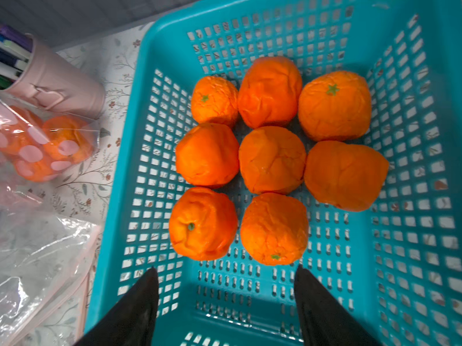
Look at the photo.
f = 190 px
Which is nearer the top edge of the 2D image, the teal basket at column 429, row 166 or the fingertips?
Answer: The teal basket at column 429, row 166.
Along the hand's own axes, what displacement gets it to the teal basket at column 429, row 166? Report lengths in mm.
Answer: Right: 132 mm / up: 32 mm / forward: 55 mm.
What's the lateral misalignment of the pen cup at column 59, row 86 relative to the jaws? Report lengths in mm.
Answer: Left: 274 mm.
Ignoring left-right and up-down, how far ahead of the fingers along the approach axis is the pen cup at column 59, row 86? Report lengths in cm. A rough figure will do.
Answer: 27 cm.
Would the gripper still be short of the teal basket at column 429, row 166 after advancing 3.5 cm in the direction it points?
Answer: Yes.
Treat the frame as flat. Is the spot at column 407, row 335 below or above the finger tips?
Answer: Below.
